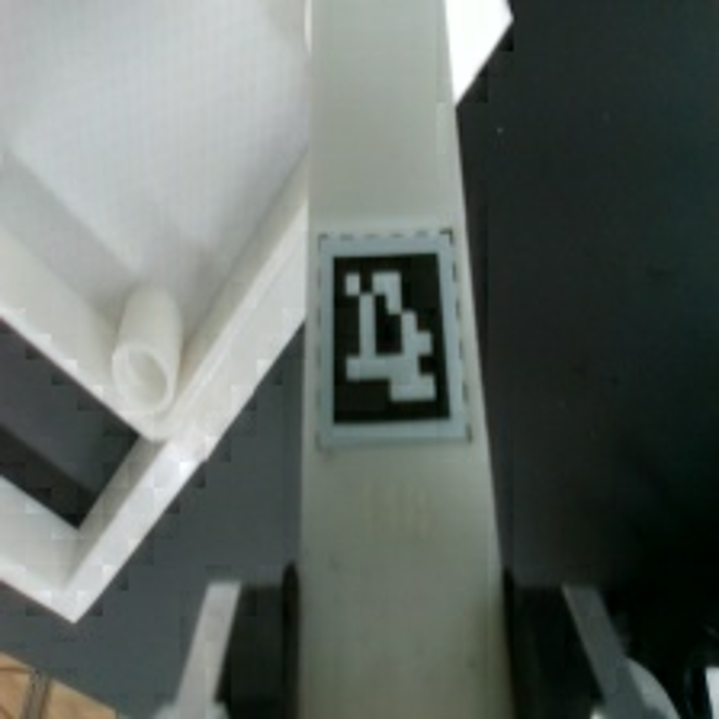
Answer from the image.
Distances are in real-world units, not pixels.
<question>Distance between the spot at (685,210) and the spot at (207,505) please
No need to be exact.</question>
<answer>334 millimetres</answer>
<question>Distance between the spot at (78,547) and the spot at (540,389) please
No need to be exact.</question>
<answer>347 millimetres</answer>
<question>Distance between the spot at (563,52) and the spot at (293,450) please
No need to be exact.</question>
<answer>222 millimetres</answer>
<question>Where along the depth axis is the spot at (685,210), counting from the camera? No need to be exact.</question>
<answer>280 millimetres</answer>
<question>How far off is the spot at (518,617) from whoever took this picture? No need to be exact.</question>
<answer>76 millimetres</answer>
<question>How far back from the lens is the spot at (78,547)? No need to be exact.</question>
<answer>389 millimetres</answer>
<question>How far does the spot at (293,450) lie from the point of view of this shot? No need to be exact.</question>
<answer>360 millimetres</answer>
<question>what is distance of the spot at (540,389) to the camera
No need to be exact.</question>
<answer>338 millimetres</answer>
